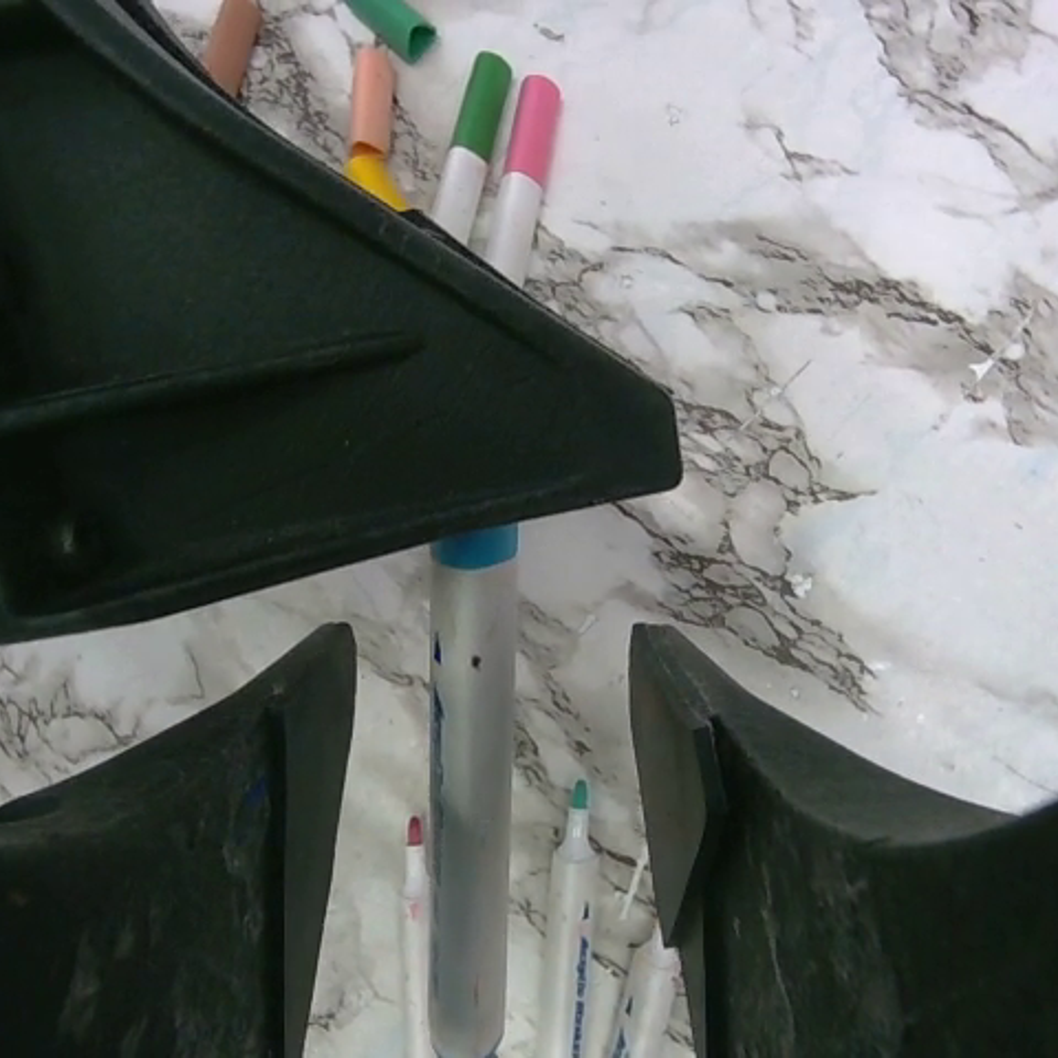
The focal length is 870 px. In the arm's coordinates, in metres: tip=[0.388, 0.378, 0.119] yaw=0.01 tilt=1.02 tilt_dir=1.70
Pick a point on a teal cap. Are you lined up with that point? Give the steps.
Teal cap: pixel (408, 45)
Going straight down, the gripper lands at: (493, 639)
Gap right in the image ~ -0.043 m
Gap up in the image ~ 0.178 m
Image right, in the arm's axes = (cos(yaw), sin(yaw)) = (cos(0.01), sin(0.01)) = (1.000, 0.010)
Image up, in the arm's axes = (-sin(yaw), cos(yaw)) = (-0.010, 1.000)
Move = gap right * image right + gap up * image up = -0.043 * (1.000, 0.010) + 0.178 * (-0.010, 1.000) = (-0.045, 0.178) m
New position = tip + move = (0.388, 0.378) + (-0.045, 0.178) = (0.343, 0.556) m
Distance to move = sqrt((-0.045)**2 + 0.178**2) = 0.184 m
Lined up (within 0.02 m)? 0.184 >= 0.02, so no
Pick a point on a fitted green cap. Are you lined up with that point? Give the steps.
Fitted green cap: pixel (488, 89)
Going straight down, the gripper lands at: (493, 639)
Gap right in the image ~ -0.018 m
Gap up in the image ~ 0.159 m
Image right, in the arm's axes = (cos(yaw), sin(yaw)) = (cos(0.01), sin(0.01)) = (1.000, 0.010)
Image up, in the arm's axes = (-sin(yaw), cos(yaw)) = (-0.010, 1.000)
Move = gap right * image right + gap up * image up = -0.018 * (1.000, 0.010) + 0.159 * (-0.010, 1.000) = (-0.020, 0.159) m
New position = tip + move = (0.388, 0.378) + (-0.020, 0.159) = (0.368, 0.537) m
Distance to move = sqrt((-0.020)**2 + 0.159**2) = 0.160 m
Lined up (within 0.02 m)? 0.160 >= 0.02, so no
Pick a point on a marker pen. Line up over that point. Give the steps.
Marker pen: pixel (576, 860)
Going straight down, the gripper lands at: (493, 639)
Gap right in the image ~ 0.002 m
Gap up in the image ~ -0.059 m
Image right, in the arm's axes = (cos(yaw), sin(yaw)) = (cos(0.01), sin(0.01)) = (1.000, 0.010)
Image up, in the arm's axes = (-sin(yaw), cos(yaw)) = (-0.010, 1.000)
Move = gap right * image right + gap up * image up = 0.002 * (1.000, 0.010) + (-0.059) * (-0.010, 1.000) = (0.003, -0.059) m
New position = tip + move = (0.388, 0.378) + (0.003, -0.059) = (0.391, 0.319) m
Distance to move = sqrt(0.003**2 + (-0.059)**2) = 0.059 m
Lined up before moving (within 0.02 m)? 0.059 >= 0.02, so no
